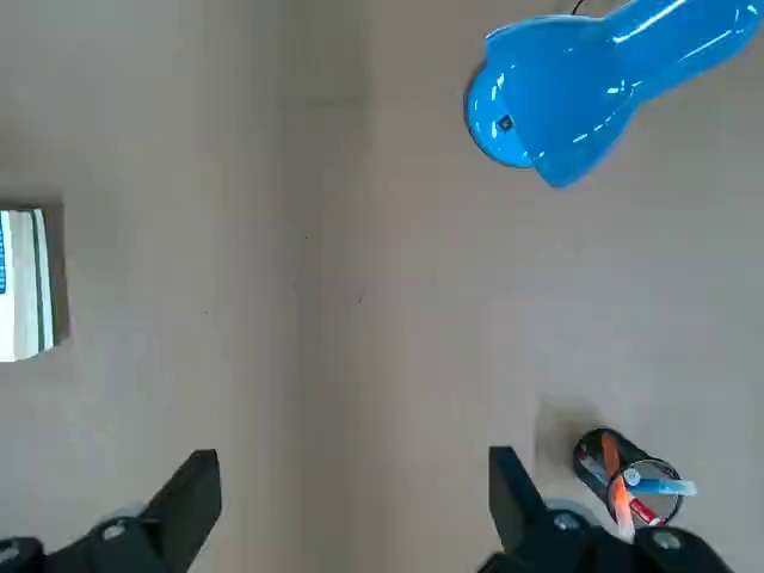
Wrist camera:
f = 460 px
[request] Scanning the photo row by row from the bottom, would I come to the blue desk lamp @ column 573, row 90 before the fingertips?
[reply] No.
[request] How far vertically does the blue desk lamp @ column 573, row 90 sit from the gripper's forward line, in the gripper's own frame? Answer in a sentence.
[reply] That's 15.3 cm up, gripper frame.
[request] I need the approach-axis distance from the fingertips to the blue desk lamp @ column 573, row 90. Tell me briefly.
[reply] Still 12.1 cm.
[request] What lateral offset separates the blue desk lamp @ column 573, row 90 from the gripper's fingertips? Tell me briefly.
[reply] Looks like 11.5 cm to the right.
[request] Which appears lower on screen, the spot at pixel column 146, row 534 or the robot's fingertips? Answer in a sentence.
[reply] In the 2D image, the spot at pixel column 146, row 534 appears lower than the robot's fingertips.
